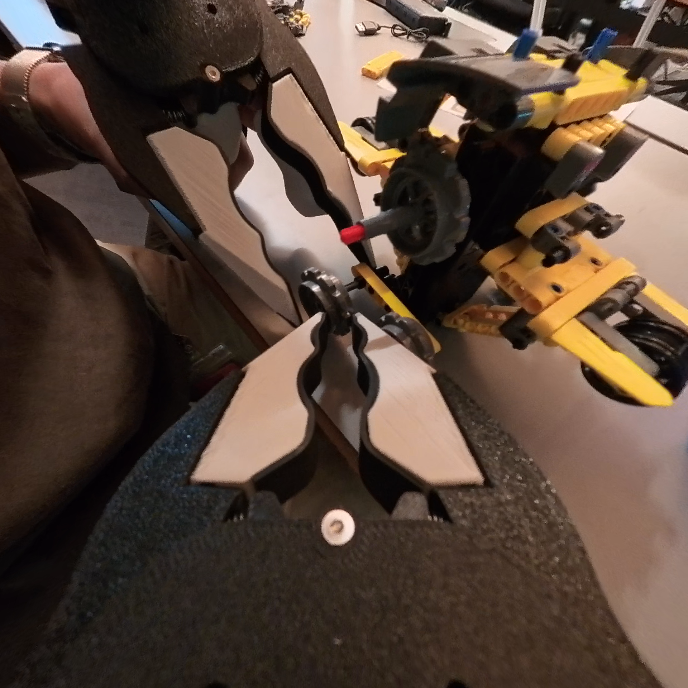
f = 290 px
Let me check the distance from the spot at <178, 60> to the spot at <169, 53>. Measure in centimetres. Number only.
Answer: 0.3
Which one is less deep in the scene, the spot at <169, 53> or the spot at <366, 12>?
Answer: spot at <169, 53>
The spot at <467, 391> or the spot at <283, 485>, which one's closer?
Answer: spot at <283, 485>
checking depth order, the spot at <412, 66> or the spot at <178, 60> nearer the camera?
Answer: spot at <412, 66>
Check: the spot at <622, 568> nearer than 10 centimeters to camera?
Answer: No.
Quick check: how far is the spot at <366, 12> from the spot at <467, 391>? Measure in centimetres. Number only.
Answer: 72.4
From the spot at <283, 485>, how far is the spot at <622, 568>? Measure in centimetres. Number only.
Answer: 17.1
